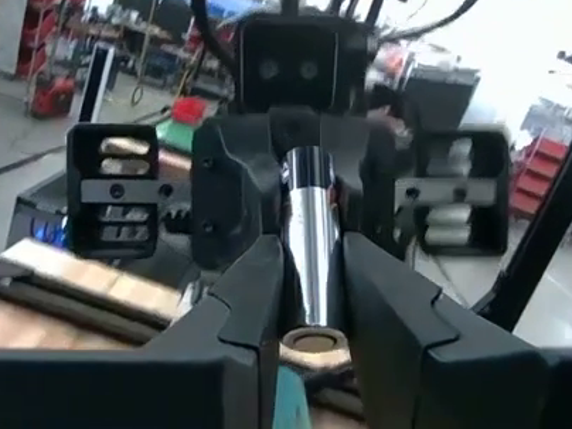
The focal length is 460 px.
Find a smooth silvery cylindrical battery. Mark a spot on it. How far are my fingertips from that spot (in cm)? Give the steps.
Where the fingertips would meet: pixel (315, 258), depth ≈ 11.0 cm
Smooth silvery cylindrical battery: pixel (309, 224), depth ≈ 10.0 cm
Ahead = object depth - fingertip depth = 10.0 - 11.0 = -1.0 cm
Right of the fingertips ≈ -0.2 cm
Down from the fingertips ≈ -0.9 cm
Total distance = √(ahead² + right² + down²) = √((-1.0)² + (-0.2)² + (-0.9)²) = 1.4 cm
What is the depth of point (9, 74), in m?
4.38
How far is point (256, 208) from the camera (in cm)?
13.7
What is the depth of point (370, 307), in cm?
7.8
